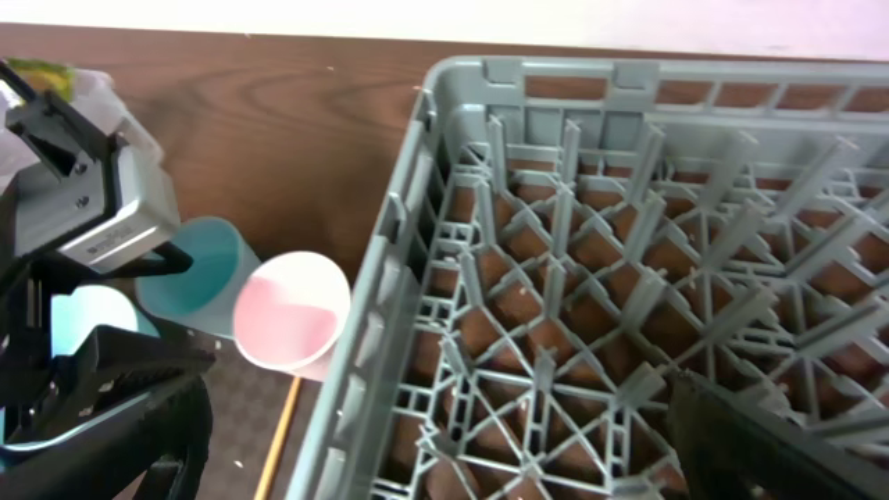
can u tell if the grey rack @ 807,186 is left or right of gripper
right

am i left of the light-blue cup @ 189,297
no

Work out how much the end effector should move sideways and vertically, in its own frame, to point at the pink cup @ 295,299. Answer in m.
left by 0.091 m / down by 0.074 m

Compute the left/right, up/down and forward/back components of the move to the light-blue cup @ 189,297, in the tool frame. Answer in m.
left by 0.182 m / down by 0.096 m / forward by 0.205 m

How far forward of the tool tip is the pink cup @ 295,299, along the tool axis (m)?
about 0.169 m

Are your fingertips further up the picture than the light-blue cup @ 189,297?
no

